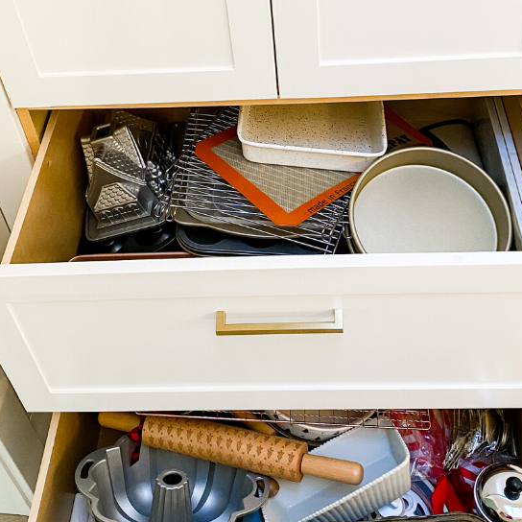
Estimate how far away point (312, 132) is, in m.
1.19
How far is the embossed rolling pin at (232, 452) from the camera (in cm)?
113.6
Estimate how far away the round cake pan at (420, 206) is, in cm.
114.4
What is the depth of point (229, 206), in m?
1.16
